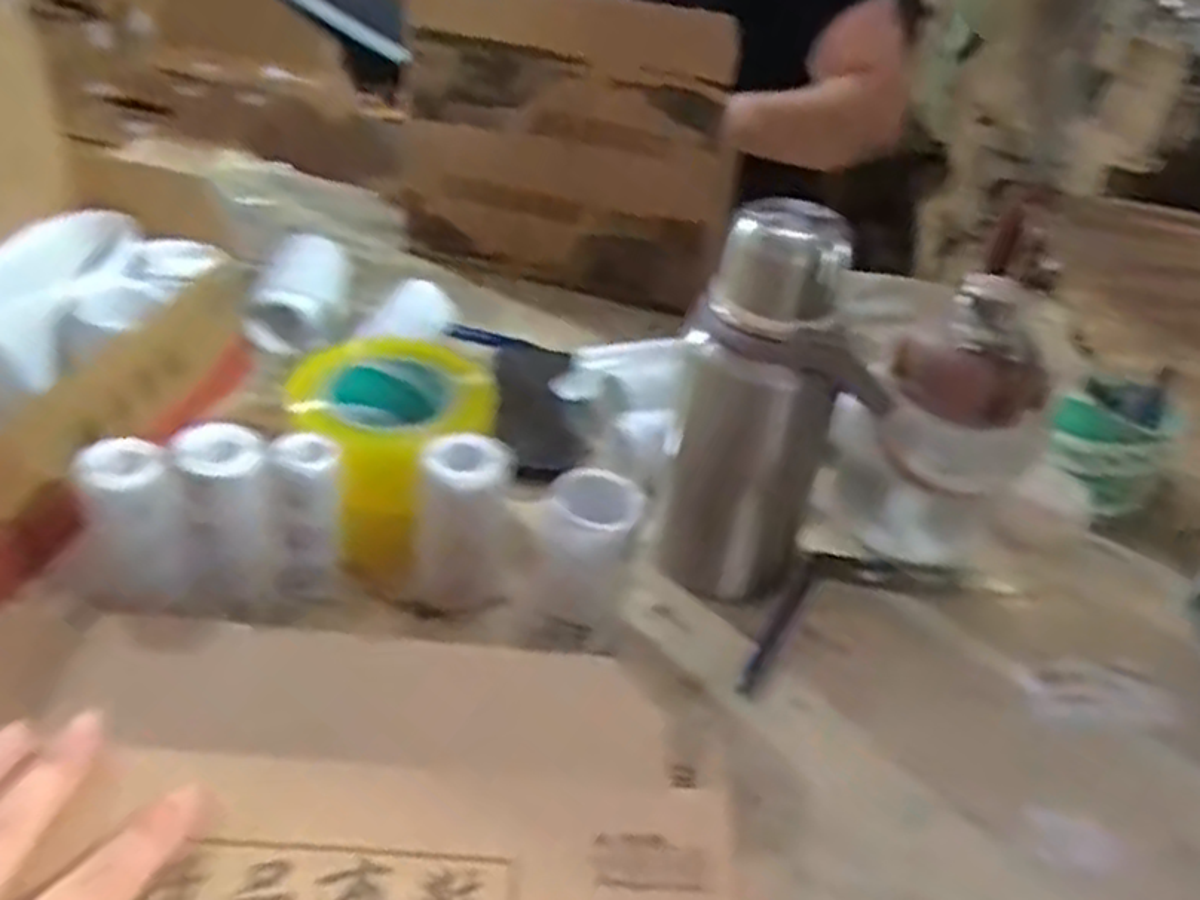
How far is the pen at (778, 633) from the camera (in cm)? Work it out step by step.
Edges: (818, 558), (740, 693)
Actual span across the view ≈ 9.5 cm
Span in the image = √((818 - 740)² + (693 - 558)²) = 156 px
Focal length ≈ 1040 px
Depth = focal length · actual span / span in the image = 1040 · 9.5 / 156 = 63.3 cm
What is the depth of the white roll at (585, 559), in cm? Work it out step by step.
Edges: (603, 470), (561, 622)
Actual span across the view ≈ 9.0 cm
Span in the image = √((603 - 561)² + (622 - 470)²) = 158 px
Depth = focal length · actual span / span in the image = 1040 · 9.0 / 158 = 59.2 cm
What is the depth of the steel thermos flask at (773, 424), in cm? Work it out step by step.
Edges: (811, 202), (755, 599)
Actual span across the view ≈ 24.0 cm
Span in the image = √((811 - 755)² + (599 - 202)²) = 401 px
Depth = focal length · actual span / span in the image = 1040 · 24.0 / 401 = 62.2 cm
